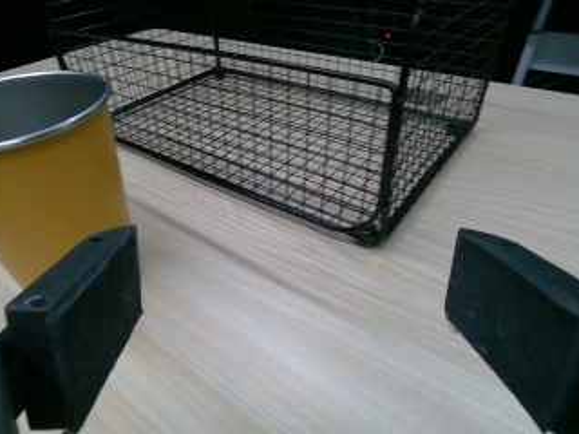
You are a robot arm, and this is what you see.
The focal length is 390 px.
> Estimate the distance from the camera to the point at (281, 235). Give it in metres. Leave out the unit.
0.262
> Estimate the distance from the camera to the point at (446, 259). Give it in metres. Leave out the unit.
0.247
> Estimate the distance from the camera to the point at (33, 179). Give it in metres. Leave out the unit.
0.141
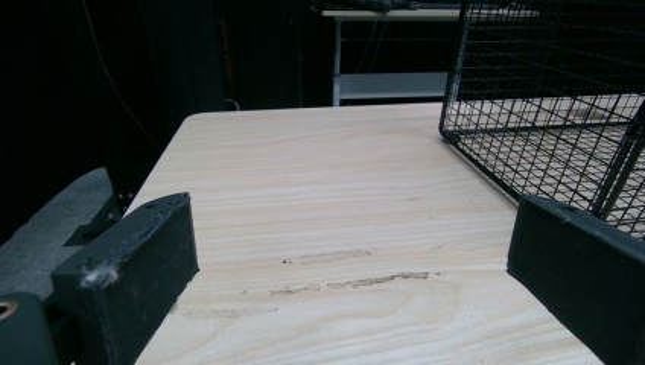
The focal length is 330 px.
> Estimate the distance from the camera to the point at (192, 52). Give it in metres. Leave out the unit.
1.220
> Estimate the distance from the camera to the point at (493, 294). Give it in metres. Leave out the unit.
0.190
> Estimate the distance from the camera to the point at (231, 61). Give it in metres. Leave out the unit.
2.053
